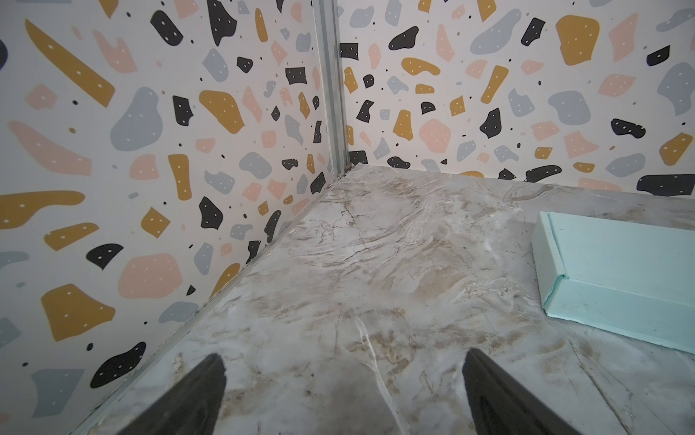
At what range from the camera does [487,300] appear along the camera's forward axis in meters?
0.24

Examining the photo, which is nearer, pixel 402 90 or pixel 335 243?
pixel 335 243

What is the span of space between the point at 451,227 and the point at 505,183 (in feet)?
0.53

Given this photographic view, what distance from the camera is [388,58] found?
435mm

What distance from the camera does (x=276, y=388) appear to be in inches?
7.85

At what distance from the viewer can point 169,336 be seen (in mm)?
303

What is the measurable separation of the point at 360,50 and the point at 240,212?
34.6 cm

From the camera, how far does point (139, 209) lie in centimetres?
25.6

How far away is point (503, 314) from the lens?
22.8cm

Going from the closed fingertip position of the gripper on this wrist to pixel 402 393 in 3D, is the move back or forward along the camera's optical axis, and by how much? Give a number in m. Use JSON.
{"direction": "forward", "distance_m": 0.092}

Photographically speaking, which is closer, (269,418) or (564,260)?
(269,418)

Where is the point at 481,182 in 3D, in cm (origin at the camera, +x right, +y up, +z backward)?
(23.8, 7.3, -42.1)

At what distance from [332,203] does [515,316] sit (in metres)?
0.28

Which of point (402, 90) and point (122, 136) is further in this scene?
point (402, 90)

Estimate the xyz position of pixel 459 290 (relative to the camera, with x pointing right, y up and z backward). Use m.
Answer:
(0.120, -0.060, -0.253)

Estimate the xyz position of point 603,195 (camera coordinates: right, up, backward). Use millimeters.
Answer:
(383, 46, -360)

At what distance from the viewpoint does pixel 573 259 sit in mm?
217

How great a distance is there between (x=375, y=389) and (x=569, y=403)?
136 millimetres

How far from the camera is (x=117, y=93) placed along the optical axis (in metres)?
0.23

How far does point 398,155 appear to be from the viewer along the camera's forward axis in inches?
20.41

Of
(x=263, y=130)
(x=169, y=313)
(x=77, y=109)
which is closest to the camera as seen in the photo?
(x=77, y=109)

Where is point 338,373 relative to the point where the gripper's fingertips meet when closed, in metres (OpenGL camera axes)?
(-0.003, -0.061, -0.109)

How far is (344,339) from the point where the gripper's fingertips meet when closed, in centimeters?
13.9

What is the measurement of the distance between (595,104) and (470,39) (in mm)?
199

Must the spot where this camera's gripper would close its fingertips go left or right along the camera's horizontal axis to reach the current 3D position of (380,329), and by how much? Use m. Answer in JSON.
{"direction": "right", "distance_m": 0.036}

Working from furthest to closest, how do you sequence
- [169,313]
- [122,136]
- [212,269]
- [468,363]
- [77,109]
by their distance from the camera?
[212,269] > [169,313] > [122,136] > [77,109] > [468,363]

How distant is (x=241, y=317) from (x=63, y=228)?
6.57 inches
